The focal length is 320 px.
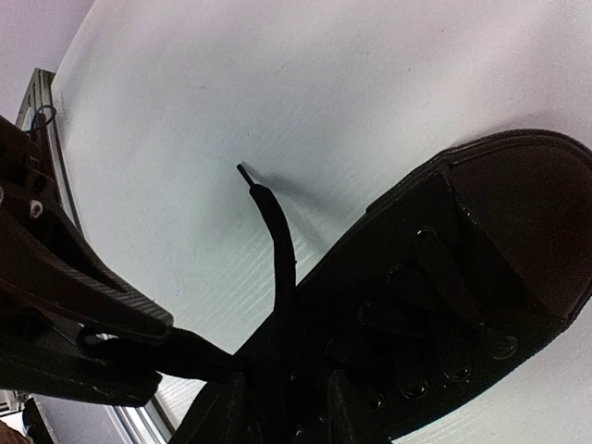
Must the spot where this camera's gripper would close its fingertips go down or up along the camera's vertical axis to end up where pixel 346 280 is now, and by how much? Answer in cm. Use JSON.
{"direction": "up", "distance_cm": 2.9}

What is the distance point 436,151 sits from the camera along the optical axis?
132 millimetres

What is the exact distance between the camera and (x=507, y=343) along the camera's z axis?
0.08 m

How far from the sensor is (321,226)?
0.16 meters

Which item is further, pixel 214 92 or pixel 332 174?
pixel 214 92

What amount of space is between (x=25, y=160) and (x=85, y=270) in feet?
0.18

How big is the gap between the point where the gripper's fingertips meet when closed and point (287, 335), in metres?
0.03

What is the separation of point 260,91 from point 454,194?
0.13m

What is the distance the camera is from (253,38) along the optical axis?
18.3cm

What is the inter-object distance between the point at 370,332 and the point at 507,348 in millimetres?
47

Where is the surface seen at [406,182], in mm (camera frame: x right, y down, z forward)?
(44, -15, 114)

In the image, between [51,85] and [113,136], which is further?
[51,85]

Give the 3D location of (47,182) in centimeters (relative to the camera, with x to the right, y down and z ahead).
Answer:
(-9.7, -1.6, 10.3)

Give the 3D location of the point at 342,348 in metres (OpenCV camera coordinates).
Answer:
(0.018, 0.044, 0.104)

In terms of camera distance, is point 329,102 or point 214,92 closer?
point 329,102

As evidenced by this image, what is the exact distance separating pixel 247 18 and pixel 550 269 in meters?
0.22

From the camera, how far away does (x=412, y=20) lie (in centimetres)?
13.4

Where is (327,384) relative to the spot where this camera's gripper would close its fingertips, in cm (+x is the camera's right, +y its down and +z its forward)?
(1.0, 0.2, 0.2)

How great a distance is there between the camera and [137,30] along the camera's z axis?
0.26 m

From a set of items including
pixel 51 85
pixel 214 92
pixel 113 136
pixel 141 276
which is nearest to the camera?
pixel 214 92

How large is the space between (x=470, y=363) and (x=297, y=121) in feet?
0.46

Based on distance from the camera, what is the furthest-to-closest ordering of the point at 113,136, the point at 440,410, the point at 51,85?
the point at 51,85
the point at 113,136
the point at 440,410

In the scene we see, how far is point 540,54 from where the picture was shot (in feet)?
0.34

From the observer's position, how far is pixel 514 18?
0.351 ft

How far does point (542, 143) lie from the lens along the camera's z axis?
8.0 cm

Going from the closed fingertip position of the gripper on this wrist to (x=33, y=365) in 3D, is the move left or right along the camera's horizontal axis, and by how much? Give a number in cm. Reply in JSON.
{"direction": "left", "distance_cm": 6.4}

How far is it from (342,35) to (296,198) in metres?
0.10
